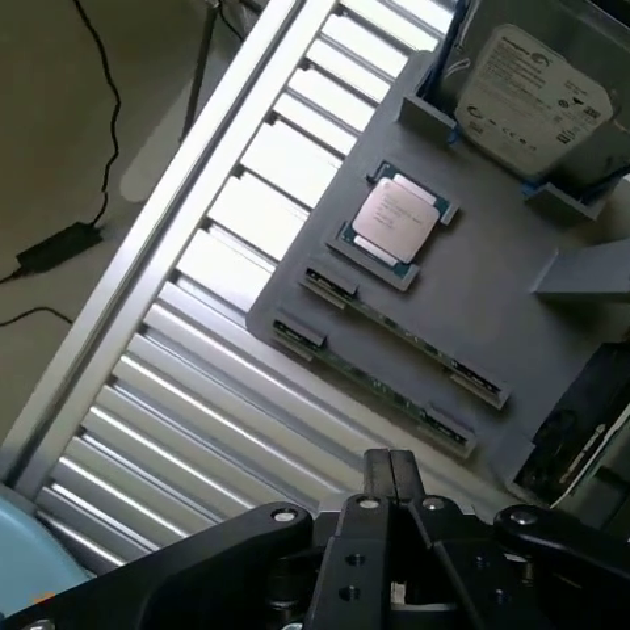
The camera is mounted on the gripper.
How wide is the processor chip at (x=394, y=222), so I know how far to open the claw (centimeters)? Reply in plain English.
To fit around the processor chip at (x=394, y=222), the fingers should spread 4.3 centimeters.

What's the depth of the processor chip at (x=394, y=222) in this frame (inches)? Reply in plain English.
From the lens, the processor chip at (x=394, y=222) is about 12.2 inches away.

